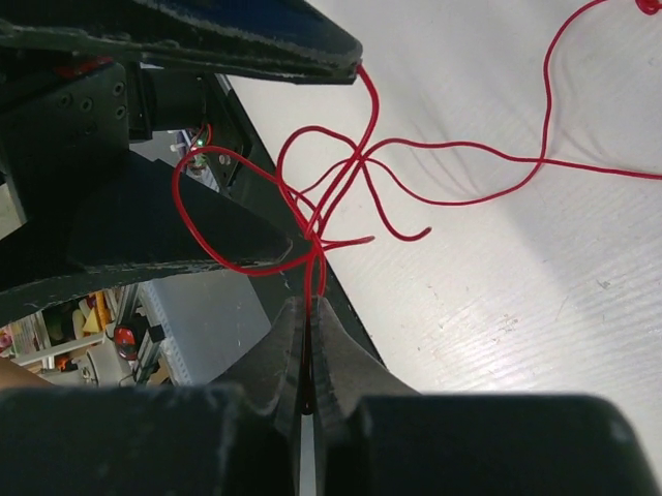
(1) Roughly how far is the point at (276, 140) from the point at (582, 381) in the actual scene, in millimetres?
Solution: ~294 millimetres
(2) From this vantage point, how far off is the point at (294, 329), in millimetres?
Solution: ~110 millimetres
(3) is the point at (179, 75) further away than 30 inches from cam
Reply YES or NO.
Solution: NO
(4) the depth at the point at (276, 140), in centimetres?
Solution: ~39.9 centimetres
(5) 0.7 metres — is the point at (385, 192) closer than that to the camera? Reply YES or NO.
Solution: YES
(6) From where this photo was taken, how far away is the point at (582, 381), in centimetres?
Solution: ~23.3 centimetres
